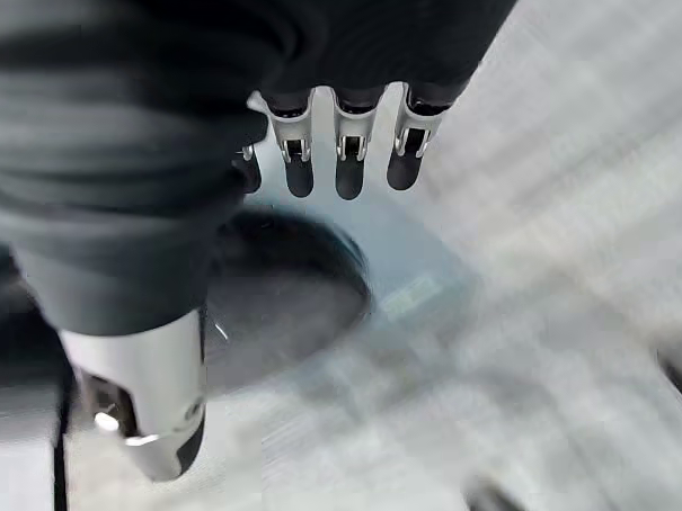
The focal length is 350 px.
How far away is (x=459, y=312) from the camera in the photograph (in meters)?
0.607

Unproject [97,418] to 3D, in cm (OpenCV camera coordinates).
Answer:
(-4.4, 3.0, 6.1)

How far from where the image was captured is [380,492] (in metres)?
0.611

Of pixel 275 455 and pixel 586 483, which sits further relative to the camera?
pixel 275 455

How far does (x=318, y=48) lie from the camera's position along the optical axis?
0.221 ft

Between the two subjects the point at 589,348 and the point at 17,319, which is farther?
the point at 589,348

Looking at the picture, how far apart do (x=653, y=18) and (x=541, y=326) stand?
466 mm

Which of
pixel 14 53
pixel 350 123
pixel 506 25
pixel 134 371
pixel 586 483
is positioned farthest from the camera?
pixel 506 25

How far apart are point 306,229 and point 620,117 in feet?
1.781

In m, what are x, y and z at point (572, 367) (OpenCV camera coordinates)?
(0.322, 0.158, 0.514)

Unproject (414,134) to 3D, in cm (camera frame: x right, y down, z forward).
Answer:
(2.9, -4.9, 15.1)

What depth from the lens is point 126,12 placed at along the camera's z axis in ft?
0.124

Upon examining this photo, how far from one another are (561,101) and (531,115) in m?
0.042

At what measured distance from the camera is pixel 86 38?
0.036 m

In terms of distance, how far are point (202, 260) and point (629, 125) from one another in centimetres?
66.4

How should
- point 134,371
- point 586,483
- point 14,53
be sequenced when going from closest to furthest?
point 14,53 → point 134,371 → point 586,483

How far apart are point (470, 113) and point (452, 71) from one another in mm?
635

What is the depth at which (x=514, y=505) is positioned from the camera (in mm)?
510

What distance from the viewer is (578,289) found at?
530 millimetres

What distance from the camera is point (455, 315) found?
60.8 centimetres

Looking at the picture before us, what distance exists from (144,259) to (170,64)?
1.01 inches

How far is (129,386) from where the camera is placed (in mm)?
59
